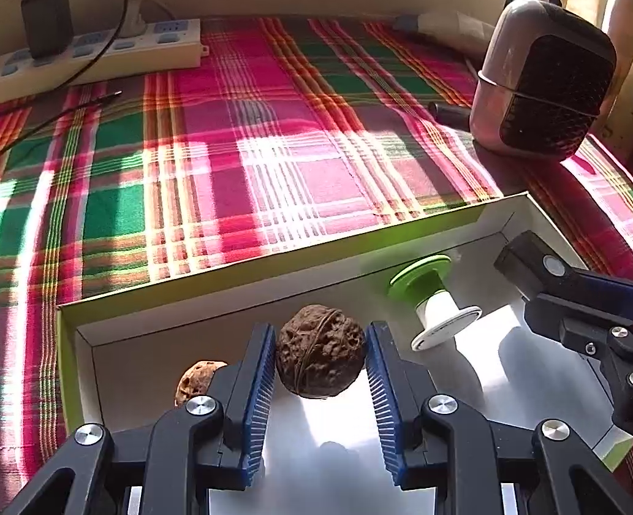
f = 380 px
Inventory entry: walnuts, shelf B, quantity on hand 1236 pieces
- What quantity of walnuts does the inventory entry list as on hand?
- The entry lists 1236 pieces on hand.
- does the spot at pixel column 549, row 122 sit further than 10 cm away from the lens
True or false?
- True
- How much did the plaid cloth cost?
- The photo gives no way to tell what the cloth cost.
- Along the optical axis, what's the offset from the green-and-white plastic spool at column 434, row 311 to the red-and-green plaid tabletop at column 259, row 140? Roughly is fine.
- Close to 9 cm.
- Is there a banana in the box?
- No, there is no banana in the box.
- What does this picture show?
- A dark gripper with blue-lined fingers is around a walnut in a shallow box with a green rim, which also holds a green-and-white spool-like piece and another brown nut-like object, all on a colourful plaid cloth.
